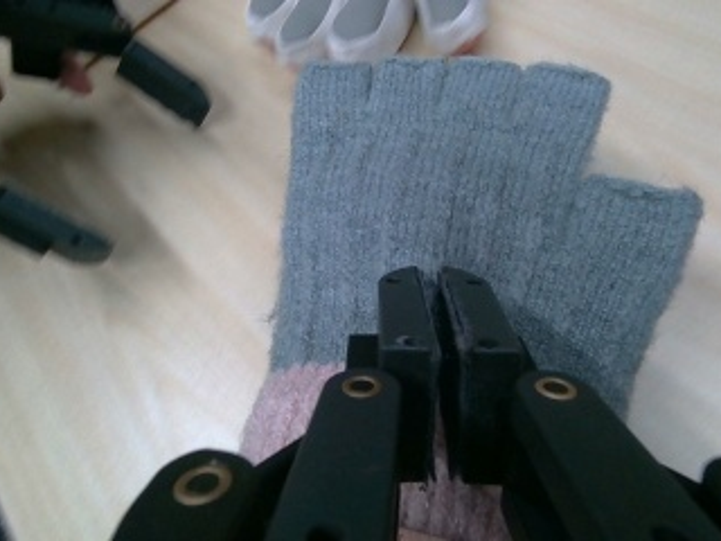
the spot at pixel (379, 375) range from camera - 7.2cm
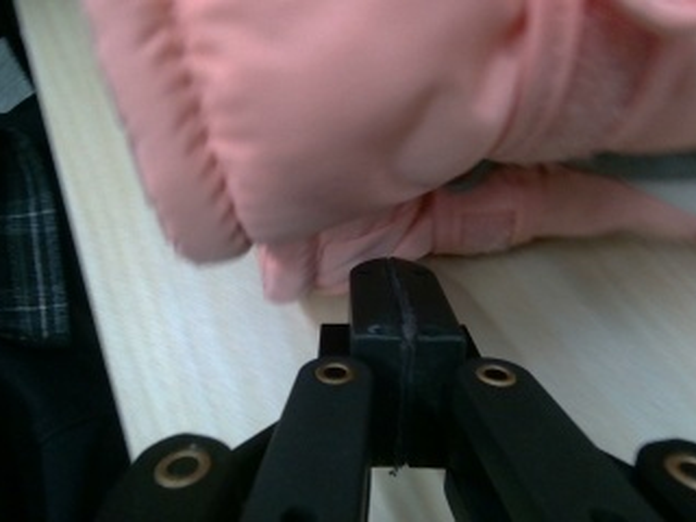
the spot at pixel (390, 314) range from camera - 7.9cm
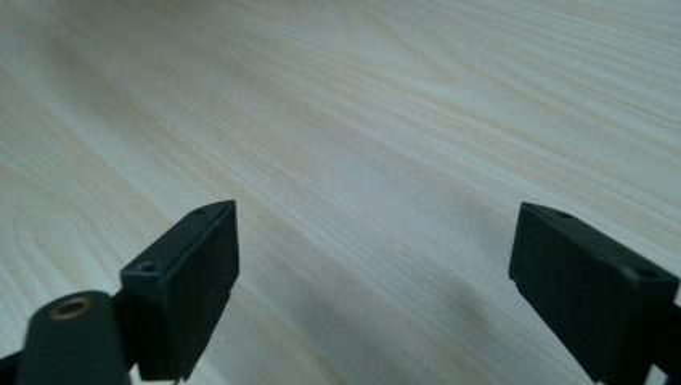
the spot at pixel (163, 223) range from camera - 14.0cm
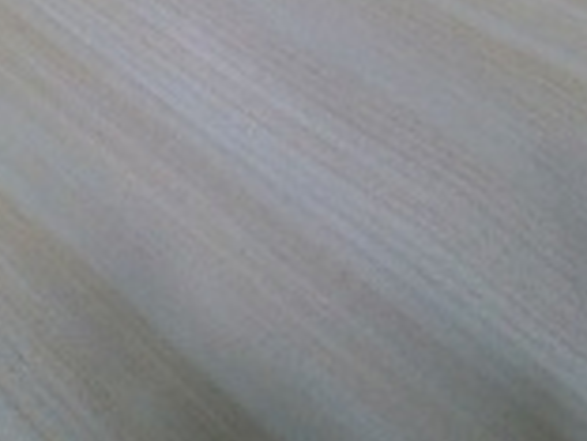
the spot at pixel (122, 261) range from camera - 13.8cm
